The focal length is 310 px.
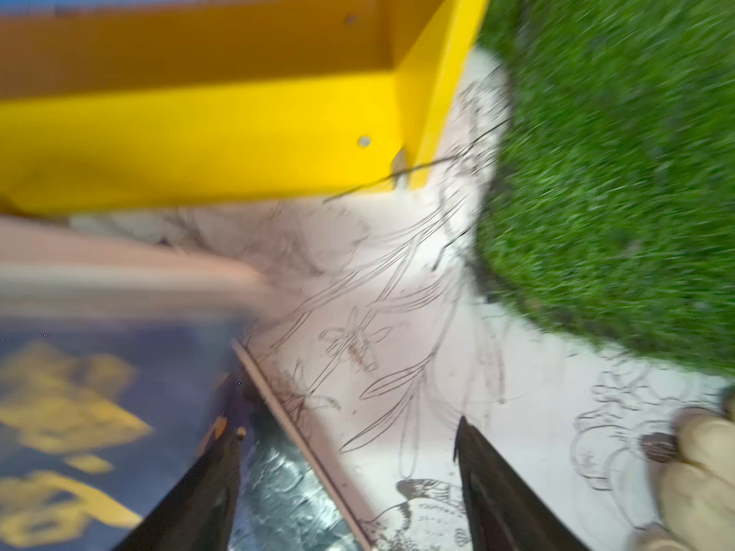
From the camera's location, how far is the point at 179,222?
224 millimetres

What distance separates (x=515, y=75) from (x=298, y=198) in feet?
0.620

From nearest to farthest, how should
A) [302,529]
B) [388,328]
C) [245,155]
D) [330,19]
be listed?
[302,529] < [388,328] < [245,155] < [330,19]

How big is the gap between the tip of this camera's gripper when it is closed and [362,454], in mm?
97

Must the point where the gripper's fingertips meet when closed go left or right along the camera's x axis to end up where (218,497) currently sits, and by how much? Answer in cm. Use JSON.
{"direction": "left", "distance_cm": 3.3}

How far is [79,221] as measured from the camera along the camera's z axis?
8.66 inches

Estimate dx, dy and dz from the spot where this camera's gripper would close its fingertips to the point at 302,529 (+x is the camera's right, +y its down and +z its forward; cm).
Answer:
(-2.8, 7.0, 5.9)

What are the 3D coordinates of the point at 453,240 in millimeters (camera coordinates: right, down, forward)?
(60, -23, 226)

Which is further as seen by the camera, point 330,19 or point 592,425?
point 330,19

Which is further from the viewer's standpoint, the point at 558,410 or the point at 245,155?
the point at 245,155

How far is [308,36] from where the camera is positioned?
0.271 metres

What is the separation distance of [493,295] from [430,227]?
64 mm

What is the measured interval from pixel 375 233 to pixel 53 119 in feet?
0.915

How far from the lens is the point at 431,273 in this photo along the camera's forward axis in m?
0.218

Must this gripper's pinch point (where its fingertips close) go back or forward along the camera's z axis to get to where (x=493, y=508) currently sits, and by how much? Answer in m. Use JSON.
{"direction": "back", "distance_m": 0.018}

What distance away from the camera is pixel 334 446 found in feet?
0.596

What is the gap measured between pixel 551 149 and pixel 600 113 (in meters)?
0.034

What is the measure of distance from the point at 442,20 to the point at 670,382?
23.3cm

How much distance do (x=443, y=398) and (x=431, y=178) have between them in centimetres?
14.8

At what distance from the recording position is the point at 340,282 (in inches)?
8.41

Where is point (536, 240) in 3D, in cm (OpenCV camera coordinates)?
(11.1, -2.2, 21.3)

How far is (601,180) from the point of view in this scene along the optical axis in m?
0.218

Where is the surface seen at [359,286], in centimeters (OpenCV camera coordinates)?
(-0.6, 0.7, 21.3)

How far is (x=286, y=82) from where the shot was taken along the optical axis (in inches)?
10.02

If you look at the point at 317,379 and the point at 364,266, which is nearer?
the point at 317,379

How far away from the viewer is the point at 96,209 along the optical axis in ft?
0.727

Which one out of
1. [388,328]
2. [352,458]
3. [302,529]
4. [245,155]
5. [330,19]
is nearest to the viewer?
[302,529]
